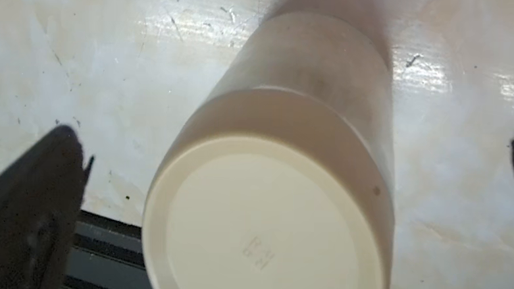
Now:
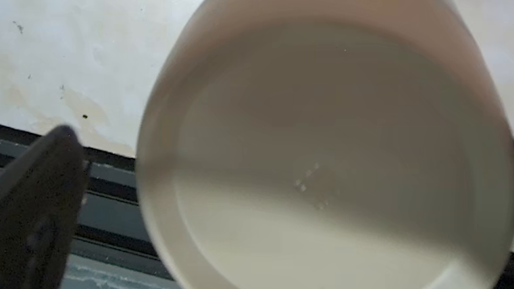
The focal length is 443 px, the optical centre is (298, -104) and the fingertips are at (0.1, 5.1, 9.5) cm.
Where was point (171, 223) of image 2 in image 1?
[167, 281]
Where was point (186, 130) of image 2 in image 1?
[173, 212]
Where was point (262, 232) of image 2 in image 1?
[222, 282]
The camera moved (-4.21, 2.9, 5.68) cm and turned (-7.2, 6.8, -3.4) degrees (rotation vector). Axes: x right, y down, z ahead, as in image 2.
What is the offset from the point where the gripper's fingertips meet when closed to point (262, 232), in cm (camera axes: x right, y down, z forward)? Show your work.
In image 1: (222, 282)
Lens distortion: small
Without the rotation = (222, 282) rotated by (7.2, -6.8, 3.4) degrees = (156, 196)
Shift in x = 156 - 262 = -106 px
Pixels from centre = 156 - 298 = -142 px
Depth = (focal length * move right - pixels from centre * move ahead) / shift = (443 * (-4.21) - (-142) * 5.68) / (-106) = (-1865.03 - (-806.56)) / (-106) = -1058.47 / (-106) = 10.0 cm
Right of the camera ~ -0.8 cm
Down from the camera ~ 7.1 cm
Offset = (right, down, depth) - fingertips = (-0.8, 7.1, 10.0) - (0.1, 5.1, 9.5) = (-0.9, 2.0, 0.5) cm
If I closed now, would that point be between the fingertips? no
